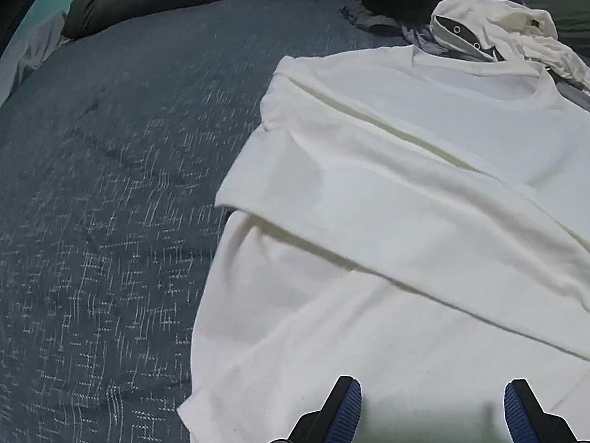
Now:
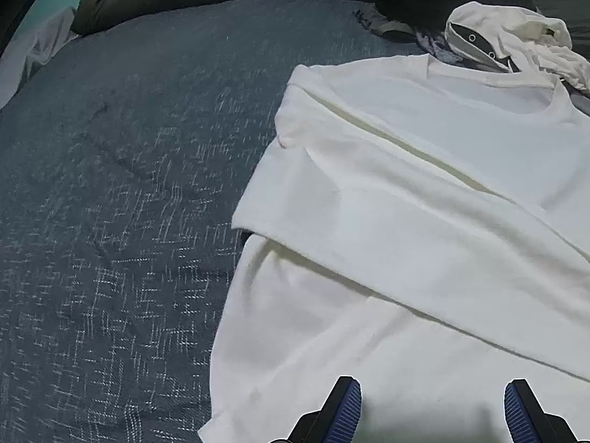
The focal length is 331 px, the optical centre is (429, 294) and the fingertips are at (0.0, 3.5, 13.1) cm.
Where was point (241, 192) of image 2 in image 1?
[225, 173]
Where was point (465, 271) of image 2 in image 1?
[449, 244]
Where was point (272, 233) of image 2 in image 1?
[255, 208]
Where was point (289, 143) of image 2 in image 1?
[273, 127]
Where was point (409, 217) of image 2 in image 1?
[391, 193]
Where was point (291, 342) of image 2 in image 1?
[272, 317]
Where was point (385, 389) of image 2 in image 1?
[368, 363]
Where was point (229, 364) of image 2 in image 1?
[211, 341]
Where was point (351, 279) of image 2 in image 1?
[334, 252]
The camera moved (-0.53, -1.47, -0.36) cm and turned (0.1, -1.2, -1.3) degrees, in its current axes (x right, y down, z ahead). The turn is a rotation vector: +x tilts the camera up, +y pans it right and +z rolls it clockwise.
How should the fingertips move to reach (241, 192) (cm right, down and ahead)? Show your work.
Match in image 1: (225, 173)
Lens distortion: too large to triangulate
Depth by eye ≈ 18.8 cm
Right of the camera ≈ -12.6 cm
Down from the camera ≈ -6.8 cm
From the fingertips = (right, down, depth) - fingertips = (-12.6, -6.8, 18.8) - (0.0, 3.5, 13.1) = (-12.6, -10.3, 5.7) cm
Would the fingertips close on that exact spot? no
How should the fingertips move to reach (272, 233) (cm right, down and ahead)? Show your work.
Match in image 1: (255, 208)
Lens distortion: too large to triangulate
Depth by eye ≈ 17.3 cm
Right of the camera ≈ -9.0 cm
Down from the camera ≈ -3.5 cm
From the fingertips = (right, down, depth) - fingertips = (-9.0, -3.5, 17.3) - (0.0, 3.5, 13.1) = (-9.0, -7.0, 4.2) cm
Would the fingertips close on that exact spot? no
